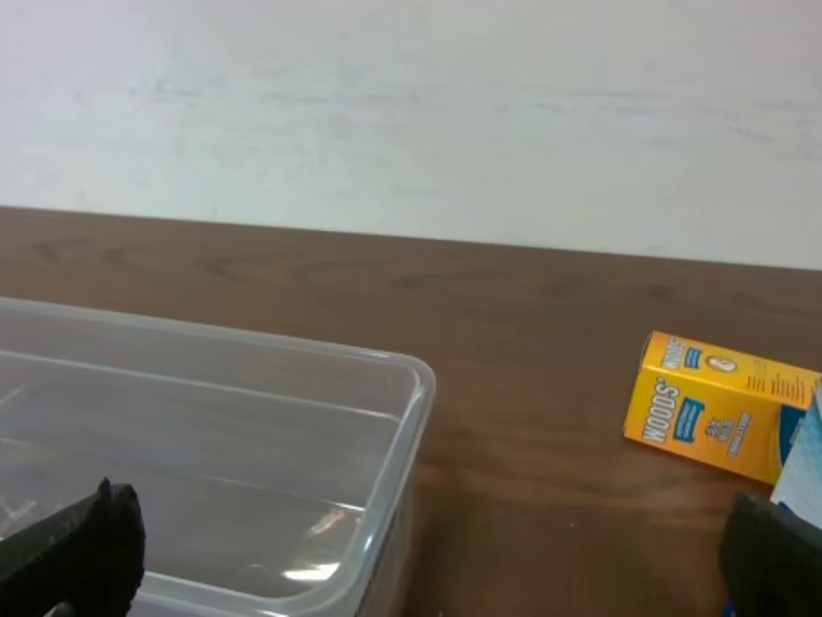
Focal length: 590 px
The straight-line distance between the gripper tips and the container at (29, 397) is 13 inches.
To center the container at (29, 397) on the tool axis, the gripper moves 9 inches to the left and 4 inches down.
